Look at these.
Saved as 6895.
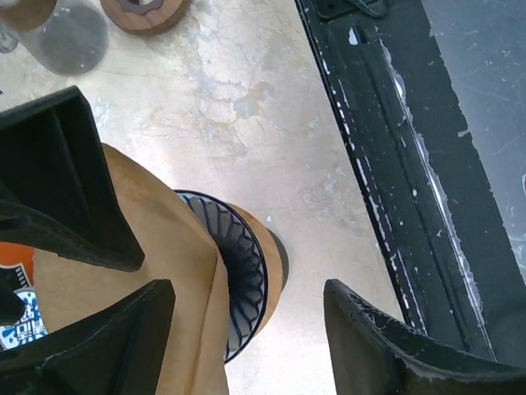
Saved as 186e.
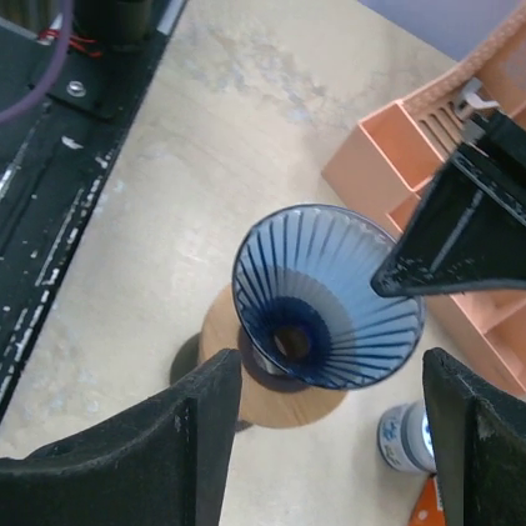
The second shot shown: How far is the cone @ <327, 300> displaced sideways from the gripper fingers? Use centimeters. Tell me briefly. Something like 0.3 centimeters left.
